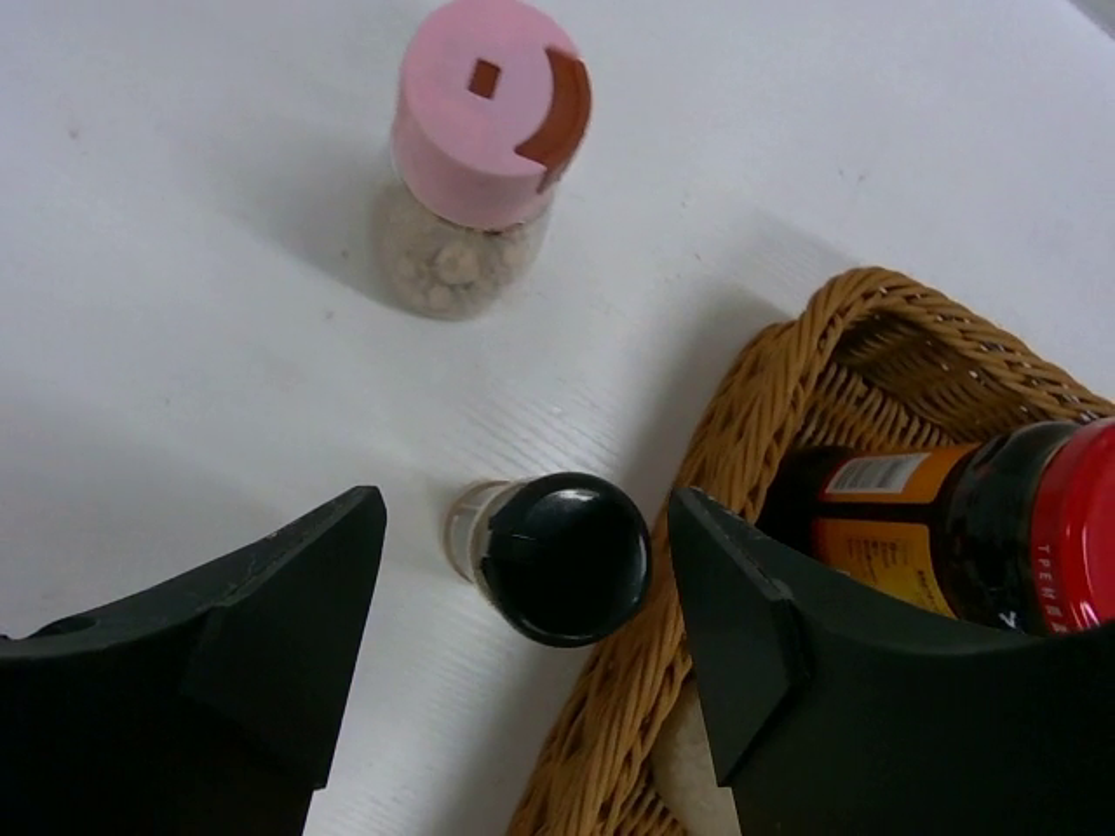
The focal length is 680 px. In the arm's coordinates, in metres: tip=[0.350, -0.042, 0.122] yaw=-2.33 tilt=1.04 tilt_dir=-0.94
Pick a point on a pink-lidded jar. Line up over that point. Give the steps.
Pink-lidded jar: at (493, 105)
Where the gripper would land: (513, 503)
Error right in the picture ≈ -0.007 m
Error up in the picture ≈ 0.094 m
Picture right, in the arm's axes = (cos(yaw), sin(yaw)) = (cos(-2.33), sin(-2.33)) = (-0.688, -0.725)
Picture up, in the arm's axes = (-sin(yaw), cos(yaw)) = (0.725, -0.688)
Move = error right · picture right + error up · picture up = -0.007 · (-0.688, -0.725) + 0.094 · (0.725, -0.688) = (0.073, -0.060) m
Target = tip + move = (0.350, -0.042) + (0.073, -0.060) = (0.423, -0.102) m
Length of the move = √(0.073² + (-0.060)²) = 0.094 m
Lined up before moving (within 0.02 m)? 0.094 ≥ 0.02, so no
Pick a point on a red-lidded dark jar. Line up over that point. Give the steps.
Red-lidded dark jar: at (993, 532)
Where the gripper would land: (513, 503)
Error right in the picture ≈ 0.115 m
Error up in the picture ≈ -0.008 m
Picture right, in the arm's axes = (cos(yaw), sin(yaw)) = (cos(-2.33), sin(-2.33)) = (-0.688, -0.725)
Picture up, in the arm's axes = (-sin(yaw), cos(yaw)) = (0.725, -0.688)
Move = error right · picture right + error up · picture up = 0.115 · (-0.688, -0.725) + (-0.008) · (0.725, -0.688) = (-0.085, -0.078) m
Target = tip + move = (0.350, -0.042) + (-0.085, -0.078) = (0.265, -0.120) m
Length of the move = √((-0.085)² + (-0.078)²) = 0.115 m
Lined up before moving (within 0.02 m)? 0.115 ≥ 0.02, so no
